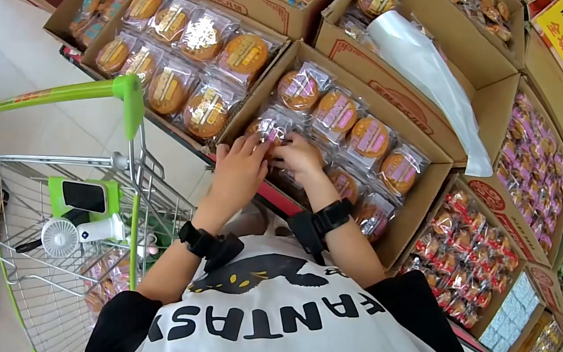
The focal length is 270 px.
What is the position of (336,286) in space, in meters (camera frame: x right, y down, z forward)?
(0.059, 0.114, 0.260)

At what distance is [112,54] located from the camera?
45.0 cm

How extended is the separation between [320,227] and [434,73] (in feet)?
0.99

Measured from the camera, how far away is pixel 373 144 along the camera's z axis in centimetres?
51.5

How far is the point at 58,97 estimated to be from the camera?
12.46 inches

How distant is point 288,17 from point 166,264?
431 mm

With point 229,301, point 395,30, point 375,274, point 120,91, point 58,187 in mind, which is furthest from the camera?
point 58,187

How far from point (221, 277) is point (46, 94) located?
417 mm

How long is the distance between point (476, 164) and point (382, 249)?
283 mm

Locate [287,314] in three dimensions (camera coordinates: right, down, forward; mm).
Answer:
(8, 123, 218)

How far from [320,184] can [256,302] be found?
0.736 feet

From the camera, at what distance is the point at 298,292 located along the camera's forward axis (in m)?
0.25

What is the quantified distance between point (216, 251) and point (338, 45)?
0.38m

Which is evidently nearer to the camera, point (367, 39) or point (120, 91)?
point (120, 91)

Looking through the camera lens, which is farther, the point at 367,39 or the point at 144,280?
the point at 367,39

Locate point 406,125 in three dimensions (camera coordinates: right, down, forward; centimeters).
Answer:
(25.2, -10.4, 49.3)

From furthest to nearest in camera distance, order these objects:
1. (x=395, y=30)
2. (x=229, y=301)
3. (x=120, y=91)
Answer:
(x=395, y=30) > (x=120, y=91) > (x=229, y=301)

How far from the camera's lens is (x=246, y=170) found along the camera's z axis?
38.9 centimetres

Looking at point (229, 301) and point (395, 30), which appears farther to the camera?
point (395, 30)

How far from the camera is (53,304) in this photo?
57.0 cm

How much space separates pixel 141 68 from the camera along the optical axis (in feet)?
1.51

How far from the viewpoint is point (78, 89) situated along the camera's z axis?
324 millimetres

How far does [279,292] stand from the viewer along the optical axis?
25.4cm
